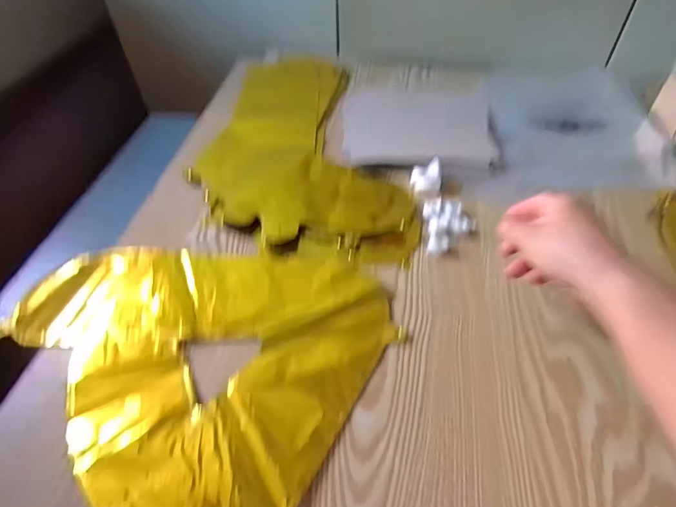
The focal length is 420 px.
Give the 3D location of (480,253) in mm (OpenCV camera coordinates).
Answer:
(155, 0, 461)

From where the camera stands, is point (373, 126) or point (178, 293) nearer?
point (178, 293)

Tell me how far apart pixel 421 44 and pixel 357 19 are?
12.5 centimetres

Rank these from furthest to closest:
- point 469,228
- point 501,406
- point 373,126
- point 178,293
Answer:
point 373,126 → point 469,228 → point 178,293 → point 501,406

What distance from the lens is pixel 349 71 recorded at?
2.455 feet

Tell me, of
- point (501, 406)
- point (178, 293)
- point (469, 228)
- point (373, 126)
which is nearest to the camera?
point (501, 406)

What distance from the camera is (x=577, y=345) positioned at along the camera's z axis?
38.2 centimetres

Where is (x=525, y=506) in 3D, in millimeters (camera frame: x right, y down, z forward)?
(131, 178, 298)

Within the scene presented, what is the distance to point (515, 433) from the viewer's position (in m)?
0.332

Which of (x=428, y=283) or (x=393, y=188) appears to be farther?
(x=393, y=188)

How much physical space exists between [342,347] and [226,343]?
105 mm

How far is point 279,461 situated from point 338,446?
0.046 m

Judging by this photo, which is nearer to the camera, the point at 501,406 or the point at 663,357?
the point at 663,357

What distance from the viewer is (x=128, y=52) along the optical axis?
0.941m

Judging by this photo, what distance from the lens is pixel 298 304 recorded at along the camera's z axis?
0.417 m

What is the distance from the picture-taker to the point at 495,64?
27.82 inches

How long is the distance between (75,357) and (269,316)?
0.173 meters

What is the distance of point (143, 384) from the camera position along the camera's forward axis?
0.358 meters

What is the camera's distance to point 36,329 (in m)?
0.412

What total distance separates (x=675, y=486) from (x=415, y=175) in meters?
0.382

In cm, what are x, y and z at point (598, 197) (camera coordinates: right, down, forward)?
(32.0, -6.9, 52.2)

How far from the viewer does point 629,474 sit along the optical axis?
1.016 feet

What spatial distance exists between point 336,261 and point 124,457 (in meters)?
0.254
